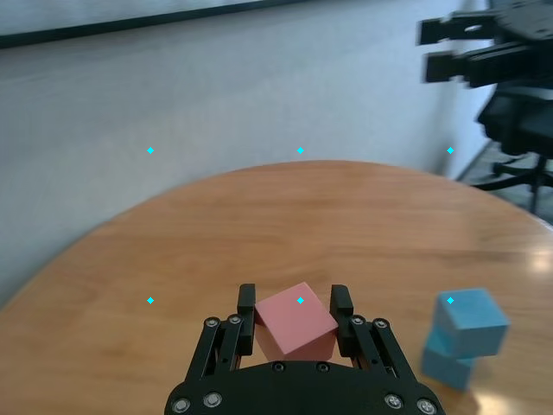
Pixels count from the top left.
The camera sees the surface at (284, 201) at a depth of 47.8 cm.
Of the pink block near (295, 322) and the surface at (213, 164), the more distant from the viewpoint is the surface at (213, 164).
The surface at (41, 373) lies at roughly 28.6 cm from the camera.
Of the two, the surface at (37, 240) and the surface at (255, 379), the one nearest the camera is the surface at (255, 379).
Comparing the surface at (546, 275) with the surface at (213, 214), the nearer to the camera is the surface at (546, 275).
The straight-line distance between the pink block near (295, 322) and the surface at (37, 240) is 43.0 cm.
